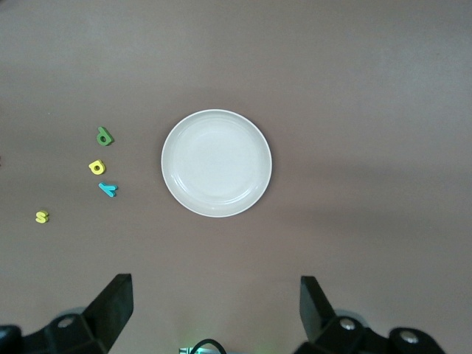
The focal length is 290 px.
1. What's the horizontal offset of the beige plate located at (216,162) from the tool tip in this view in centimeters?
2.5 cm left
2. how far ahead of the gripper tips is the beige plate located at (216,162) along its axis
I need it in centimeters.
37.6 cm
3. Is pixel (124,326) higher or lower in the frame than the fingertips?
lower
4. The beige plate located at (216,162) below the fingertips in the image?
no
